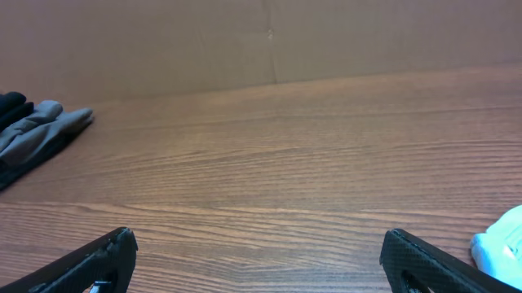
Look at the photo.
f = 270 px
- side offset the cloth near x=495, y=245: 0.192 meters to the right
- the cloth near x=495, y=245 distance from lens: 0.213 meters
